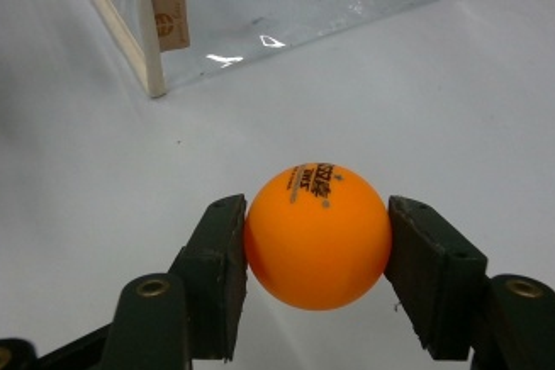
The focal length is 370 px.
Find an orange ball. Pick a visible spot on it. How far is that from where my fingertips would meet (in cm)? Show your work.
Where the fingertips would meet: pixel (315, 224), depth ≈ 11.2 cm
Orange ball: pixel (318, 229), depth ≈ 7.2 cm
Ahead = object depth - fingertip depth = 7.2 - 11.2 = -4.0 cm
Right of the fingertips ≈ -0.3 cm
Down from the fingertips ≈ -0.1 cm
Total distance = sqrt(ahead^2 + right^2 + down^2) = sqrt((-4.0)^2 + (-0.3)^2 + (-0.1)^2) = 4.0 cm
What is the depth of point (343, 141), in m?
0.213
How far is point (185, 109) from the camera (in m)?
0.218
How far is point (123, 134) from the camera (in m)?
0.206
